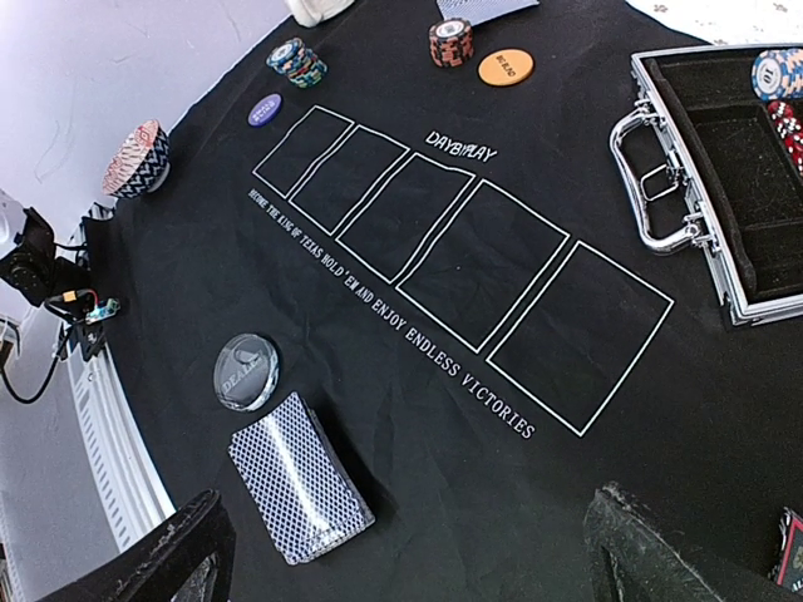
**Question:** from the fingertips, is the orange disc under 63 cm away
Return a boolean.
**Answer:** true

